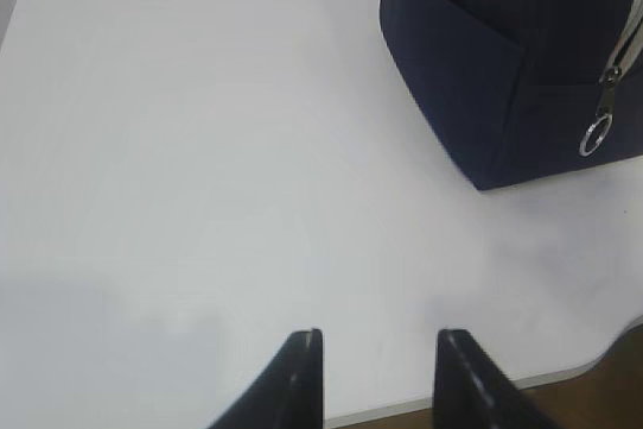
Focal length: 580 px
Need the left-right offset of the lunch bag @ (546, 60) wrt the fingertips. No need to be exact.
99 mm right, roughly.
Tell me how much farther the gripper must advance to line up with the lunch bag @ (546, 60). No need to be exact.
Approx. 248 mm.
